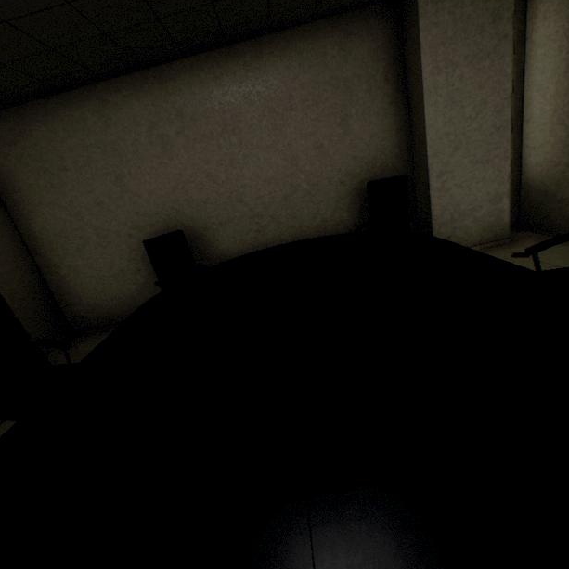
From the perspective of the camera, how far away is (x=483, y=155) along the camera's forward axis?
11.7 feet

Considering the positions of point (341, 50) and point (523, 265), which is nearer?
point (523, 265)

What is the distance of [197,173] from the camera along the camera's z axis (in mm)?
3891

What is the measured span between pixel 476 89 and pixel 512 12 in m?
0.72

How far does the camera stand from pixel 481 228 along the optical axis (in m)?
3.87

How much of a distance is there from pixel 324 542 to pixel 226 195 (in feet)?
12.8

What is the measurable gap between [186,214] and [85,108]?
1.67 meters

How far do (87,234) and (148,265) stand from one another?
0.90 metres

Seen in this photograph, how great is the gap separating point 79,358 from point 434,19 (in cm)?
553

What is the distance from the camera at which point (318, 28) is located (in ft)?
11.2

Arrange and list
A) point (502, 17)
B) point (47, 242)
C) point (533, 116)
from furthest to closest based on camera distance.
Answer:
point (47, 242) → point (533, 116) → point (502, 17)

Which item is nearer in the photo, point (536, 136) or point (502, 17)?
point (502, 17)

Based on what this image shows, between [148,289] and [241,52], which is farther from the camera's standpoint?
[148,289]

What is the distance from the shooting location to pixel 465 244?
3.93 meters

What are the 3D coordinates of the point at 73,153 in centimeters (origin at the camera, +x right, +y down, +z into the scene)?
(-270, -167, 376)

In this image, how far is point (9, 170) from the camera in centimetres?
380

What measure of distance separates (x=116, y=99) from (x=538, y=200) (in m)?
5.42

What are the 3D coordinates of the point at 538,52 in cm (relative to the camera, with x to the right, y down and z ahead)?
(286, -262, 340)

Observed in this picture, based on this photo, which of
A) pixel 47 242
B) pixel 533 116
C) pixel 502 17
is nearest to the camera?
pixel 502 17

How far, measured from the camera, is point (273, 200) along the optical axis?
4.05 m

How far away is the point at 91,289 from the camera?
14.3ft

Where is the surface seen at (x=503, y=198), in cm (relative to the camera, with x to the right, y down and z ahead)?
(273, -108, 375)

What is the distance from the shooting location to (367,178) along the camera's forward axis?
399cm
